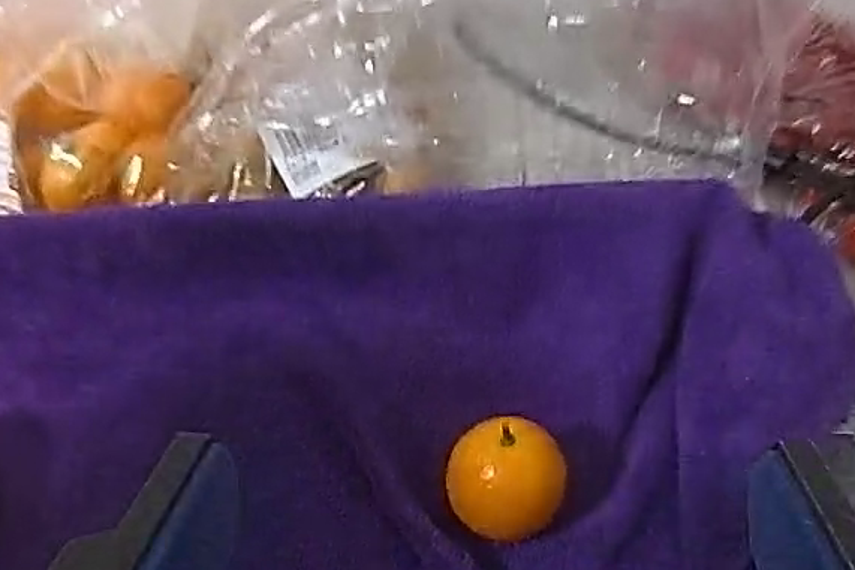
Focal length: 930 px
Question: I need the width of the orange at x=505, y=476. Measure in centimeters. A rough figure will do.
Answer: 3

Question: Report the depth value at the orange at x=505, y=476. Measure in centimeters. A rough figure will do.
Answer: 22

